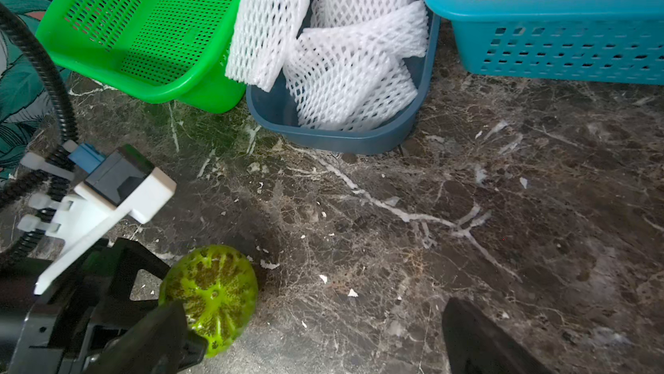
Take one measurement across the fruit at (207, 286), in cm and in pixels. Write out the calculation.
True size ≈ 7.2 cm
Edges: (182, 257), (244, 328)
Size in pixels = √((244 - 182)² + (328 - 257)²) = 94 px
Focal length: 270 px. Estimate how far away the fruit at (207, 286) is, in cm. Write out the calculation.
Depth = focal length · true size / size in pixels = 270 · 7.2 / 94 = 20.7 cm
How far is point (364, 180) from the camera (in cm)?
26.3
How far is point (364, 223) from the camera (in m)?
0.25
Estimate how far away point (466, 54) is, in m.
0.23
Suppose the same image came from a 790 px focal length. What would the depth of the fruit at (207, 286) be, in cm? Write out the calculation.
Depth = focal length · true size / size in pixels = 790 · 7.2 / 94 = 60.5 cm
